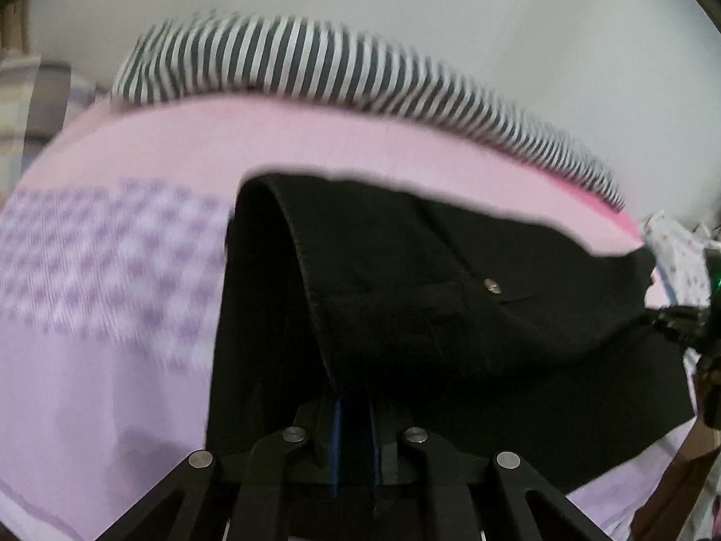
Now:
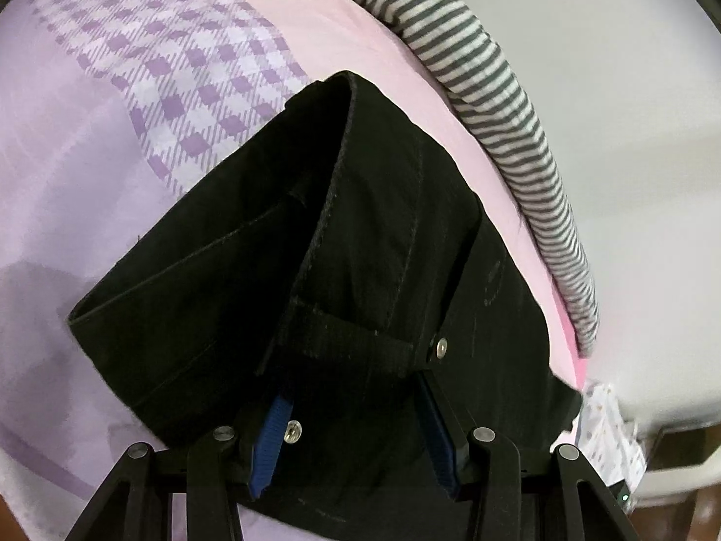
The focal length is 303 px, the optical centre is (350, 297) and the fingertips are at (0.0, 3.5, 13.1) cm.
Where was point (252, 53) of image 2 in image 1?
[168, 226]
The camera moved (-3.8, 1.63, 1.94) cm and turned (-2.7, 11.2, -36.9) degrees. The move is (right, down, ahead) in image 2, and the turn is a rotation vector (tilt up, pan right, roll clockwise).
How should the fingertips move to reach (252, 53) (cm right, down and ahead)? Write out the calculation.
Same point in image 1: (168, 226)
Lens distortion: too large to triangulate
Depth ≈ 14.1 cm
Right of the camera ≈ -6.5 cm
Down from the camera ≈ -16.0 cm
From the fingertips = (right, down, depth) - fingertips = (-6.5, -16.0, 14.1) - (0.0, 3.5, 13.1) = (-6.5, -19.5, 1.0) cm
Would the fingertips close on that exact spot? no
